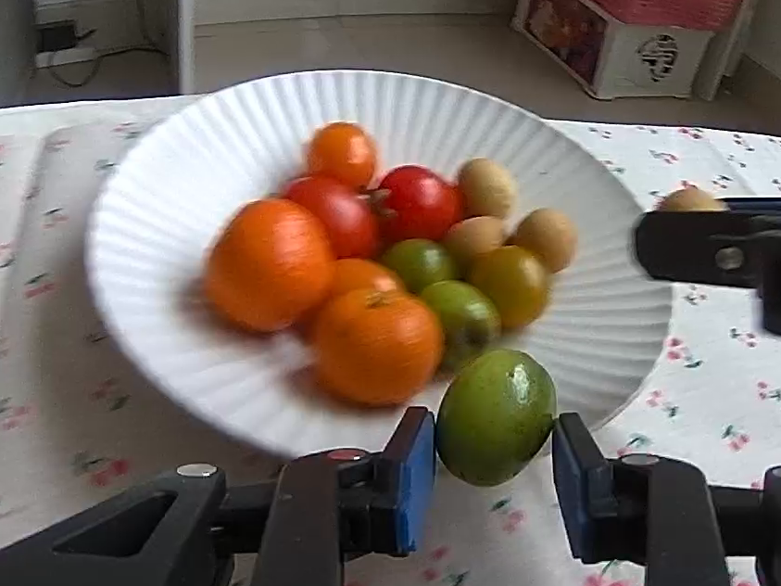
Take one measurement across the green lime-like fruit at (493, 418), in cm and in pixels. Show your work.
Physical size ≈ 3.1 cm
Endpoints: (456, 475), (533, 360)
Size in pixels = √((533 − 456)² + (475 − 360)²) = 138 px
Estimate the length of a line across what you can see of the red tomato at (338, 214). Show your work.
Physical size ≈ 3.8 cm
Endpoints: (306, 176), (374, 256)
Size in pixels = √((374 − 306)² + (256 − 176)²) = 105 px
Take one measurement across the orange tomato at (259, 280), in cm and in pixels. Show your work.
Physical size ≈ 4.2 cm
Endpoints: (227, 319), (313, 216)
Size in pixels = √((313 − 227)² + (319 − 216)²) = 134 px
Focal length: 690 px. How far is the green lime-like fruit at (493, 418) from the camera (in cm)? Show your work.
Distance from the camera = focal length × physical size ÷ size in pixels = 690 × 3.1 ÷ 138 = 15.5 cm
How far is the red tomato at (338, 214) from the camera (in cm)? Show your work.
Distance from the camera = focal length × physical size ÷ size in pixels = 690 × 3.8 ÷ 105 = 25.0 cm
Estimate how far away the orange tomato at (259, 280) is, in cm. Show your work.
Distance from the camera = focal length × physical size ÷ size in pixels = 690 × 4.2 ÷ 134 = 21.6 cm
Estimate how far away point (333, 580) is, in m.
0.07
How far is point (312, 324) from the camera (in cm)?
22.0
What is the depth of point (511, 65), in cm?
124.8
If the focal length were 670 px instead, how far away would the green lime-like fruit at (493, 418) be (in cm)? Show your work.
Distance from the camera = focal length × physical size ÷ size in pixels = 670 × 3.1 ÷ 138 = 15.1 cm
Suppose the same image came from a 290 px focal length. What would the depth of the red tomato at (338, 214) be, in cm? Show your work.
Distance from the camera = focal length × physical size ÷ size in pixels = 290 × 3.8 ÷ 105 = 10.5 cm
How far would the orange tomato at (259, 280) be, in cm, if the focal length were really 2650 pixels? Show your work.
Distance from the camera = focal length × physical size ÷ size in pixels = 2650 × 4.2 ÷ 134 = 83.1 cm
